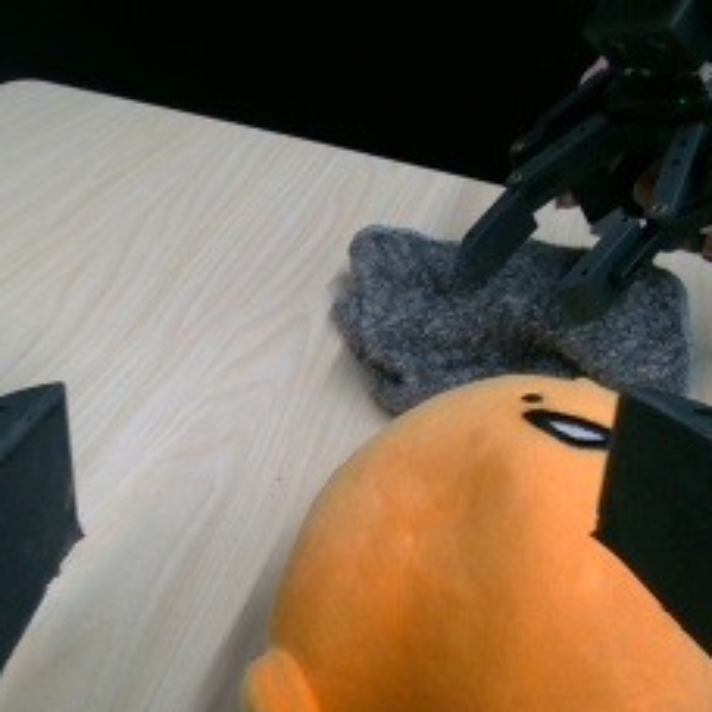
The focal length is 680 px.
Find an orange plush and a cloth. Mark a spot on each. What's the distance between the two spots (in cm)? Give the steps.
Orange plush: at (473, 632), depth ~ 14.4 cm
Cloth: at (435, 335), depth ~ 32.3 cm
Difference across the image ~ 8.1 cm
Depth difference = 32.3 - 14.4 = 17.9 cm
Straight-line distance = sqrt(difference across the image**2 + depth difference**2) = sqrt(8.1**2 + 17.9**2) = 19.6 cm
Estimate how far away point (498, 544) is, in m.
0.154
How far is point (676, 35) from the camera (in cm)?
25.3
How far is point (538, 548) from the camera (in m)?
0.150
